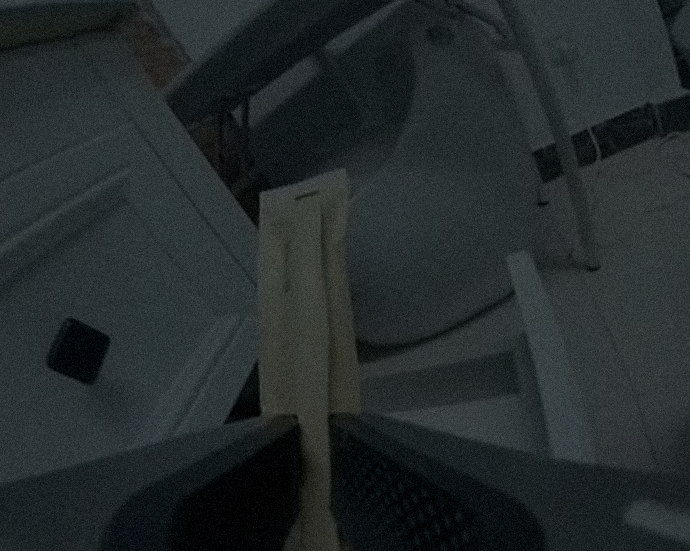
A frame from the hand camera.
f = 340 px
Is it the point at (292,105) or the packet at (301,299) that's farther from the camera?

point at (292,105)

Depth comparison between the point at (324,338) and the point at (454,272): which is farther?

point at (454,272)

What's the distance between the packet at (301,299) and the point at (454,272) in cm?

63.9

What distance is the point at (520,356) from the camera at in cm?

25.2

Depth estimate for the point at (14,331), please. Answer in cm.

11.9

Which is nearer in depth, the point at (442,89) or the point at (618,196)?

point at (442,89)

